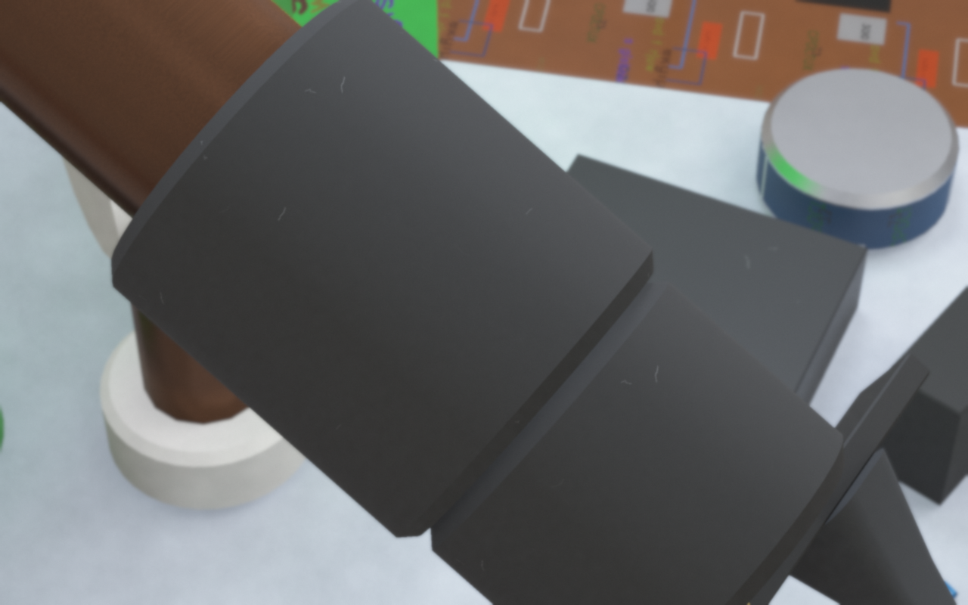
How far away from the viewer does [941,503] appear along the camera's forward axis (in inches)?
38.10

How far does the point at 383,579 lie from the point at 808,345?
0.191 meters

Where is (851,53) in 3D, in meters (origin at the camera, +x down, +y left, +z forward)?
(-0.233, -0.344, 2.311)

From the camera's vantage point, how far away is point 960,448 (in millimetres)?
949

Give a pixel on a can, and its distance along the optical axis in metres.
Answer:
[857, 157], 1.048 metres

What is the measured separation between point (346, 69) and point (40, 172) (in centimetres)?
67.5

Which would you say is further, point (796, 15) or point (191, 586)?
point (796, 15)

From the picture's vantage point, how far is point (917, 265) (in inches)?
41.53

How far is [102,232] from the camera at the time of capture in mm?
869

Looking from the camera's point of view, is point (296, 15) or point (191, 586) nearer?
point (296, 15)

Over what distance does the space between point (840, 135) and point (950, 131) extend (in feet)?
0.155

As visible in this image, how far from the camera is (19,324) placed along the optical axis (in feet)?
3.384

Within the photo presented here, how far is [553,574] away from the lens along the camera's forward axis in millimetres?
440

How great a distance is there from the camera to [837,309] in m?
0.988

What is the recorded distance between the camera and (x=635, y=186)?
3.389 feet

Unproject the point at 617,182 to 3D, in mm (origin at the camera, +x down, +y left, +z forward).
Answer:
(-50, -56, 1035)

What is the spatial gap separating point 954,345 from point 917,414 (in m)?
0.031

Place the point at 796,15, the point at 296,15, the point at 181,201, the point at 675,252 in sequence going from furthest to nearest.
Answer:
the point at 796,15 > the point at 675,252 > the point at 296,15 > the point at 181,201
